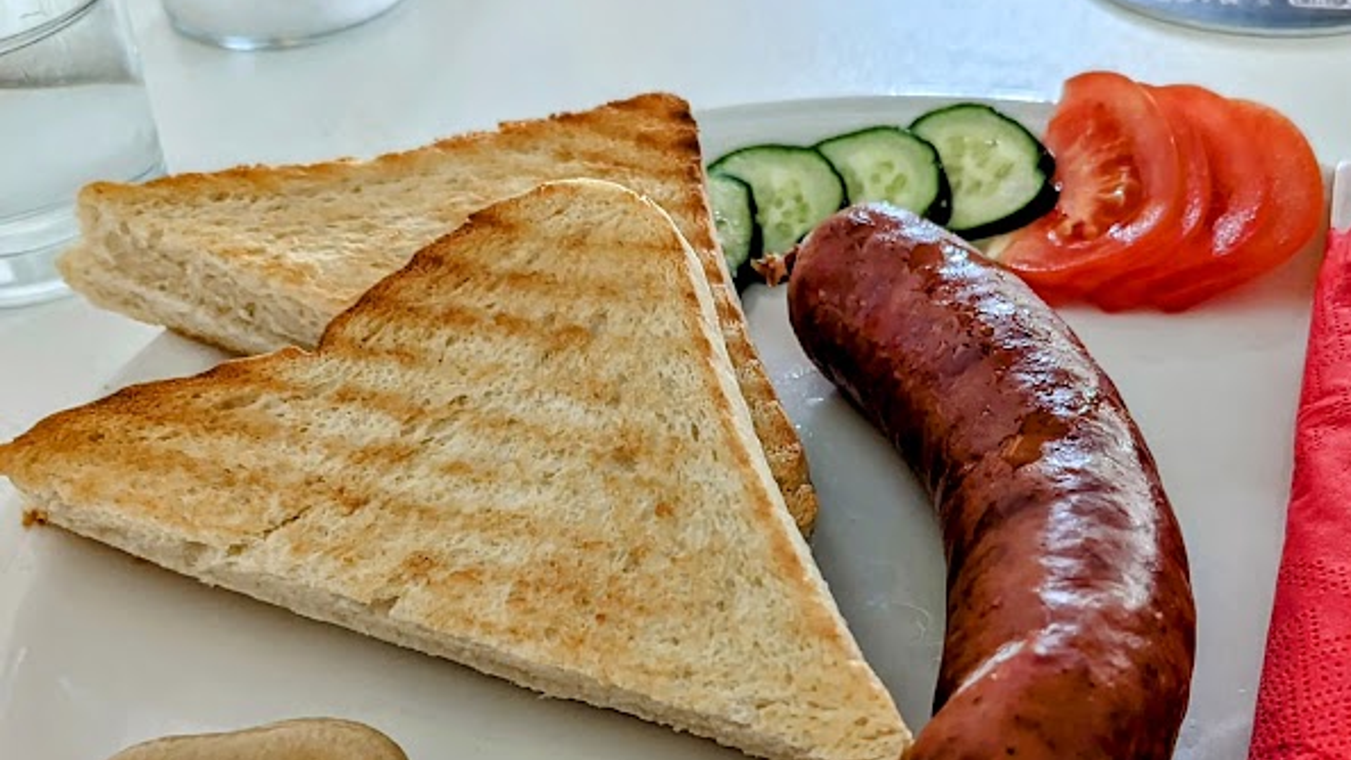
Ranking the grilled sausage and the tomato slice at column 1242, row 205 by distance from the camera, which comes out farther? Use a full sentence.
Comparing the grilled sausage with the tomato slice at column 1242, row 205, the object at greater depth is the tomato slice.
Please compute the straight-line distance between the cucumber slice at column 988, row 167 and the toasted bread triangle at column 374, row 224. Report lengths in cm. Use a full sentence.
The real-world distance between the cucumber slice at column 988, row 167 and the toasted bread triangle at column 374, row 224 is approximately 13.3 cm.
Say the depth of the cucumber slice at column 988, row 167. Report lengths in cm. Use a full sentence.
From the lens, the cucumber slice at column 988, row 167 is about 56.2 cm away.
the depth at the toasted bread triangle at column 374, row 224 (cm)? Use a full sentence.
From the lens, the toasted bread triangle at column 374, row 224 is about 53.5 cm away.
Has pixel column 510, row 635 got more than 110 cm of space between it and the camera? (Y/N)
N
